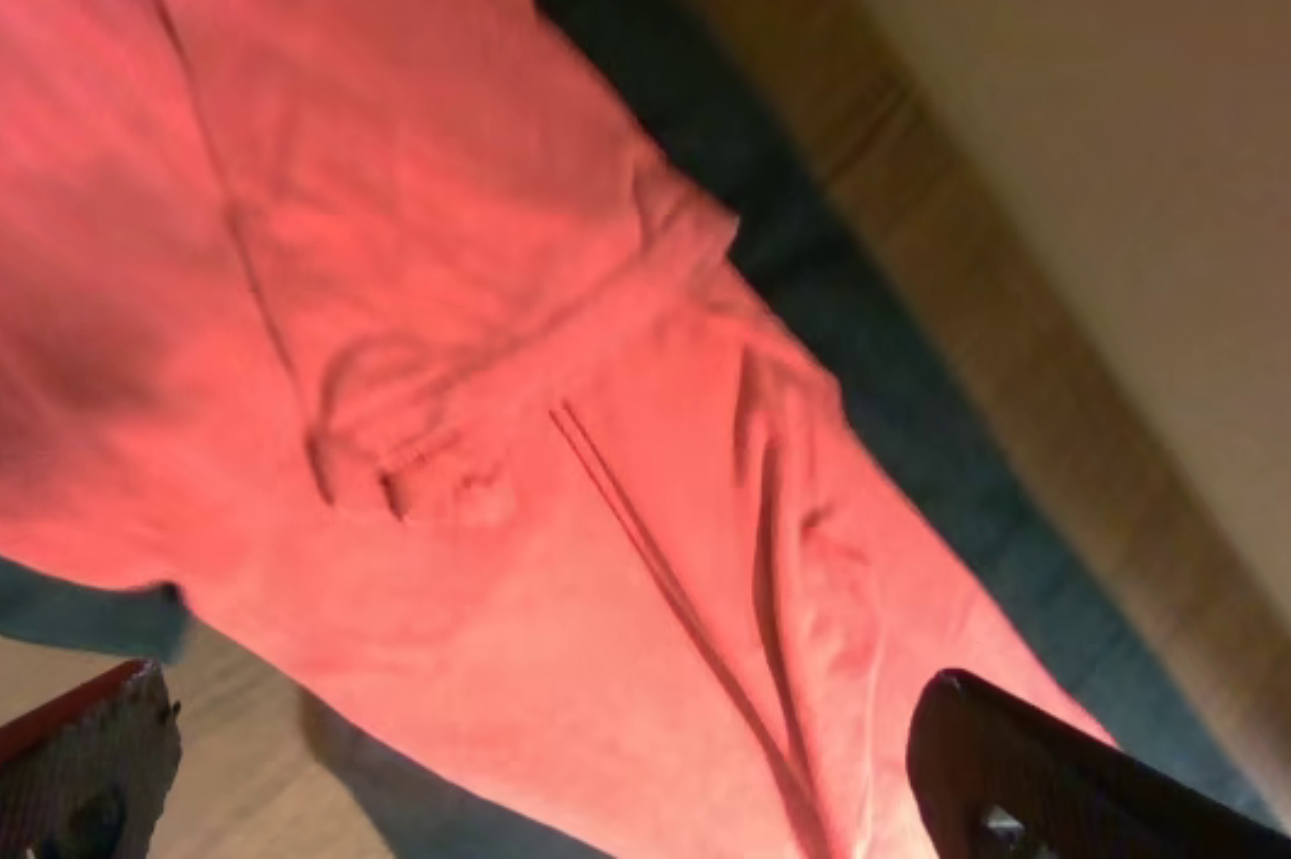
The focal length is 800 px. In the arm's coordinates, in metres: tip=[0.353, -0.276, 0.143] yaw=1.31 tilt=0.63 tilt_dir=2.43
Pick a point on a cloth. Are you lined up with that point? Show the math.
Cloth: pixel (264, 311)
Where the gripper would land, going straight down: (395, 595)
Gap right in the picture ≈ -0.039 m
Gap up in the picture ≈ 0.080 m
Picture right, in the arm's axes = (cos(yaw), sin(yaw)) = (cos(1.31), sin(1.31)) = (0.258, 0.966)
Picture up, in the arm's axes = (-sin(yaw), cos(yaw)) = (-0.966, 0.258)
Move = gap right × picture right + gap up × picture up = -0.039 × (0.258, 0.966) + 0.080 × (-0.966, 0.258) = (-0.087, -0.017) m
Goal = tip + move = (0.353, -0.276) + (-0.087, -0.017) = (0.266, -0.293) m
Length of the move = √((-0.087)² + (-0.017)²) = 0.089 m
Lined up (within 0.02 m)? 0.089 ≥ 0.02, so no
